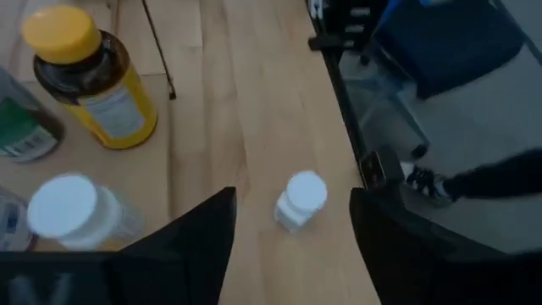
If a visual-servo error is the round yellow cap at 61,32's pixel position minus the white cap at 306,189's, does the x part of that error point right or left? Left.
Imagine showing someone this image flipped left-to-right; which object would they see farther right, the white cap at 306,189 or the round yellow cap at 61,32? The round yellow cap.
